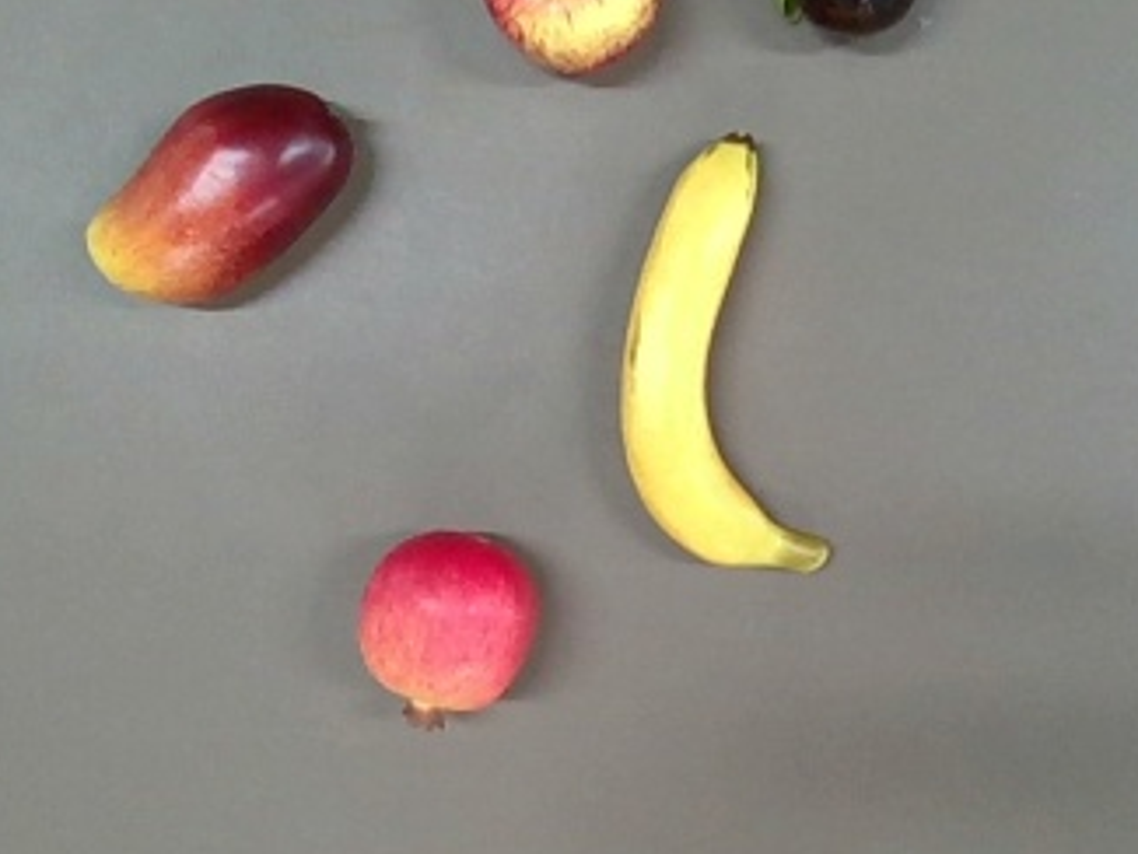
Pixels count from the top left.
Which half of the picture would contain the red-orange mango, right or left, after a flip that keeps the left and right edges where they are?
left

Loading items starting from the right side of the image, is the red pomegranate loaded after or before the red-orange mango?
before

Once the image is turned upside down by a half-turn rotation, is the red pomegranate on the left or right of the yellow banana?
right

